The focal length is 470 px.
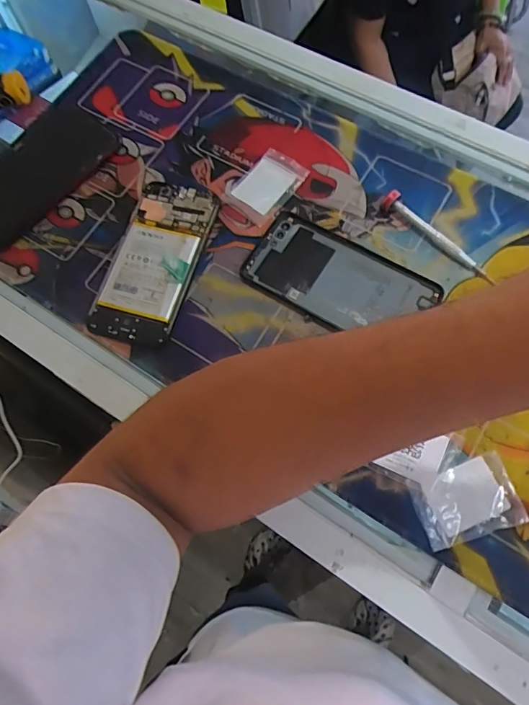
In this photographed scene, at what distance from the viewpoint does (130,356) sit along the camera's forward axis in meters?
0.375

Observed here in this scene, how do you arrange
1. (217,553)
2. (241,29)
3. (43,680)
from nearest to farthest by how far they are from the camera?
(43,680) → (241,29) → (217,553)

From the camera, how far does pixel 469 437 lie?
34.2 centimetres

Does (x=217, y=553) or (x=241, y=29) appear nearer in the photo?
(x=241, y=29)

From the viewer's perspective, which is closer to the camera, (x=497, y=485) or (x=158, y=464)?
(x=158, y=464)

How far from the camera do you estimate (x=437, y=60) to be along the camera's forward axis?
1032 millimetres

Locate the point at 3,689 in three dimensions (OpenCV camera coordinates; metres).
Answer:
(-0.088, 0.114, 0.159)

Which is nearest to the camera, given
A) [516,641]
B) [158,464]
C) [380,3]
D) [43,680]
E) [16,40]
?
[43,680]

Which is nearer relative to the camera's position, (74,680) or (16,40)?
(74,680)

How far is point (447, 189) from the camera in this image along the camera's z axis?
0.410 meters

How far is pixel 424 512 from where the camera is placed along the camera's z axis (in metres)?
0.323

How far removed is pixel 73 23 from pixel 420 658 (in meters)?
1.557

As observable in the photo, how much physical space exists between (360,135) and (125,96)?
23.7 centimetres

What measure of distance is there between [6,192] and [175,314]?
208mm

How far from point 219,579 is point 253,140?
1133 mm

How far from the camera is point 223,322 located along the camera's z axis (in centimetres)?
38.4

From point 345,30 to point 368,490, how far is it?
39.17 inches

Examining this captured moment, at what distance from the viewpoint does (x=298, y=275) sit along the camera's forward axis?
0.391 metres

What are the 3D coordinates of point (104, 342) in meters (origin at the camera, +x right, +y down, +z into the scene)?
(-0.129, -0.008, 0.378)

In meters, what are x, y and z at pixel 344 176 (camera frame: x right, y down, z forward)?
(0.072, -0.158, 0.420)

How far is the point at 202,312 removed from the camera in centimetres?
38.5

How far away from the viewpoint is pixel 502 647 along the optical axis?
0.300 meters
